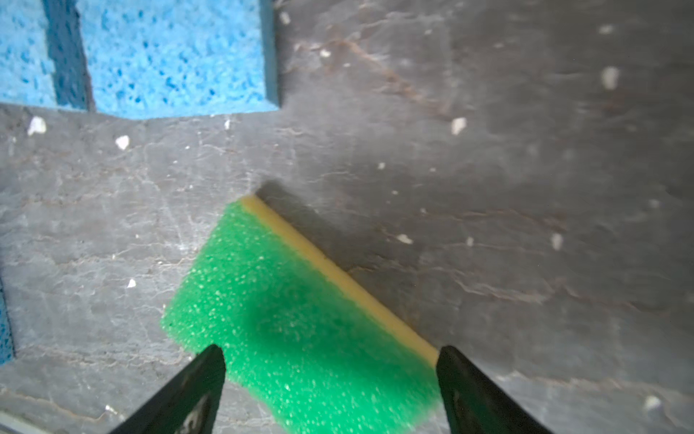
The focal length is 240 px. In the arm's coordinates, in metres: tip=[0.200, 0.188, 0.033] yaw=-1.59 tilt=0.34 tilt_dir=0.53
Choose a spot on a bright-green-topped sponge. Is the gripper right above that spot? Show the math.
Bright-green-topped sponge: at (300, 319)
Going straight down, the gripper lands at: (331, 343)
Gap right in the picture: about -0.014 m
Gap up in the picture: about 0.010 m
Picture right, in the arm's axes = (cos(yaw), sin(yaw)) = (cos(-1.59), sin(-1.59)) = (-0.019, -1.000)
Picture up, in the arm's axes = (-sin(yaw), cos(yaw)) = (1.000, -0.019)
Move = gap right * picture right + gap up * picture up = -0.014 * (-0.019, -1.000) + 0.010 * (1.000, -0.019) = (0.010, 0.014) m
New position = tip + move = (0.200, 0.188) + (0.010, 0.014) = (0.210, 0.202) m
Length of the move = sqrt(0.010^2 + 0.014^2) = 0.017 m
Lined up (within 0.02 m)? 0.017 < 0.02, so yes
